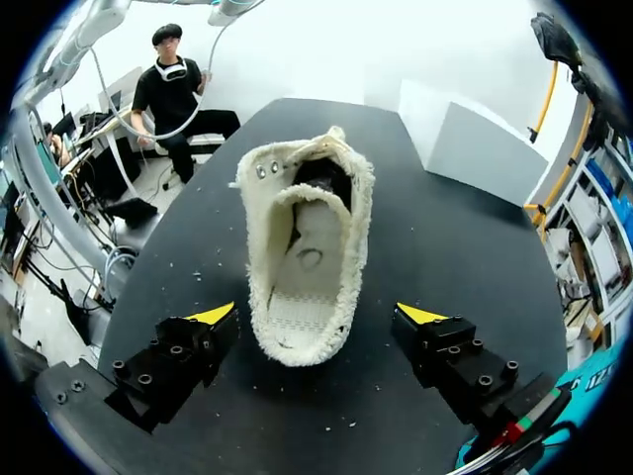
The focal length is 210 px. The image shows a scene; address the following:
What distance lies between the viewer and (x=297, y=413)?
115 mm

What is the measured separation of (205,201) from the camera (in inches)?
9.66

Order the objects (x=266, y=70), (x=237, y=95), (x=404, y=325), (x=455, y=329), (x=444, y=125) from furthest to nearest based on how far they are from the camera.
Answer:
(x=237, y=95) > (x=266, y=70) > (x=444, y=125) > (x=404, y=325) > (x=455, y=329)

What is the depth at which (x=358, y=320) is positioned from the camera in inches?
6.58

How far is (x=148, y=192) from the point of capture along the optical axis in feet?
4.41

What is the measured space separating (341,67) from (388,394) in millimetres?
1580

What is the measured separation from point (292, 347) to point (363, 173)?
0.13 meters

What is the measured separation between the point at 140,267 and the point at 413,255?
315 mm

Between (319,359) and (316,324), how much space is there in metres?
0.04

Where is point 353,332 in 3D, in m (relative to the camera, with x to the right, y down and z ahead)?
(0.030, 0.082, 0.160)

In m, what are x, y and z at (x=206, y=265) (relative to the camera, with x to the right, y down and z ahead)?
(-0.113, 0.031, 0.188)

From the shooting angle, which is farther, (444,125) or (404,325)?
(444,125)

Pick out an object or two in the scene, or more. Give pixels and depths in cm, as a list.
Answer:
- shoe (308, 238): 20.2 cm

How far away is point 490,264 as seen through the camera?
20.9cm

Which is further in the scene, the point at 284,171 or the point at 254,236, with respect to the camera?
the point at 284,171

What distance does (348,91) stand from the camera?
120.0 centimetres

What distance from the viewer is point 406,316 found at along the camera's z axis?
0.305ft

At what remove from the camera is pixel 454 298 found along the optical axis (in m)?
0.18
